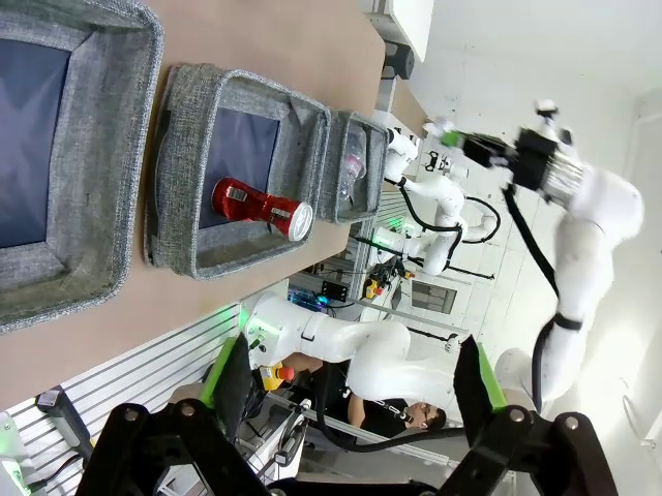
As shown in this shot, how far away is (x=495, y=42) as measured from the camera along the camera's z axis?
2880 mm

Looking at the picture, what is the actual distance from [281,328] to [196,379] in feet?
0.811

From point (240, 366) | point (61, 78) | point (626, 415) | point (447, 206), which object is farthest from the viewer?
point (626, 415)

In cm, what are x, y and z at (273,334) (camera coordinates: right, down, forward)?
(-15.7, 20.3, 90.9)

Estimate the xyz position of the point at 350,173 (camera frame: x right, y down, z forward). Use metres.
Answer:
(0.029, -0.172, 0.799)

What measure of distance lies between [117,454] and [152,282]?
0.373 metres

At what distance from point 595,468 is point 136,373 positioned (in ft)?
2.270

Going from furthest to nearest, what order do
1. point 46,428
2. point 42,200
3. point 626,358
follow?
point 626,358 > point 46,428 > point 42,200

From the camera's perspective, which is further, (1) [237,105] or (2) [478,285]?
(2) [478,285]

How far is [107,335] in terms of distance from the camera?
34.9 centimetres

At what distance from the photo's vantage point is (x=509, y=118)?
3.106 meters

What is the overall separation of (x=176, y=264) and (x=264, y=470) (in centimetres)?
90.8

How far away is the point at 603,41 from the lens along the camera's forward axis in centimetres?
212.9

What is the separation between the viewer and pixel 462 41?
10.097ft

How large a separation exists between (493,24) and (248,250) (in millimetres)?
3226

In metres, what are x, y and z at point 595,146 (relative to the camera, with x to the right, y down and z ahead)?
(2.404, -0.991, 2.813)

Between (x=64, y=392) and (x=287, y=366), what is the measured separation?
68.6 cm

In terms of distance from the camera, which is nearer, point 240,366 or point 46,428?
point 240,366

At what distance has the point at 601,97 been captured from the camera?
8.826ft

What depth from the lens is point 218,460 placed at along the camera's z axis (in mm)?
76

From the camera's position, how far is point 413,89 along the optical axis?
3.423 m

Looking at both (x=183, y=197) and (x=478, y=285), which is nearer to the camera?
(x=183, y=197)

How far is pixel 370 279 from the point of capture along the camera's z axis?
213.6 cm
